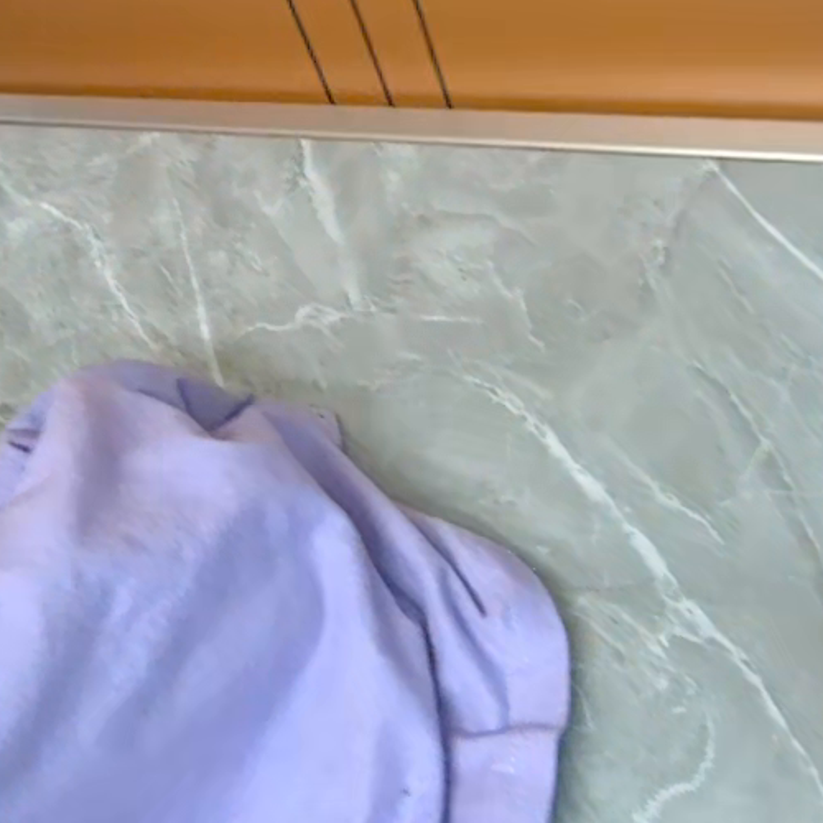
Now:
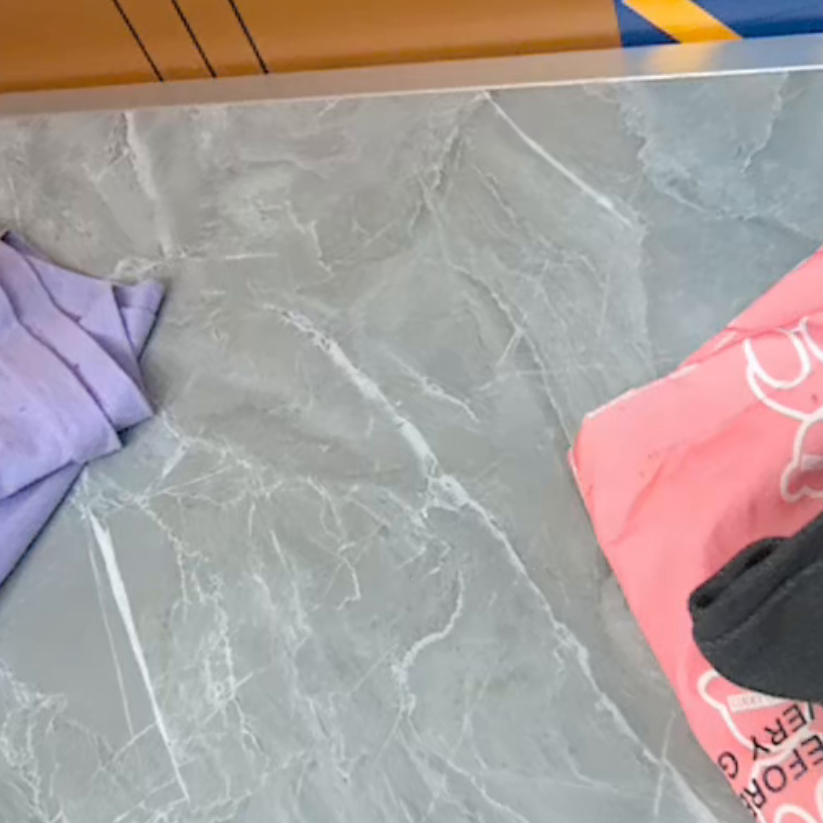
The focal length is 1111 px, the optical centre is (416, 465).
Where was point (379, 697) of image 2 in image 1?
out of view
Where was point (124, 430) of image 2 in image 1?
hidden
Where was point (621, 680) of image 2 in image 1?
out of view
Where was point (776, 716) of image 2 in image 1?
out of view
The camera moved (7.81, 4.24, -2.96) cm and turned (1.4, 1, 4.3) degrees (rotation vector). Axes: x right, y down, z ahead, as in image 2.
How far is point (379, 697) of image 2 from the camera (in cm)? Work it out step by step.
Match in image 1: out of view, so can't triangulate
Estimated depth ≈ 37.1 cm
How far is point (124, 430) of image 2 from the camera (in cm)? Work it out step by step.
Match in image 1: hidden, so can't triangulate
Estimated depth ≈ 47.9 cm
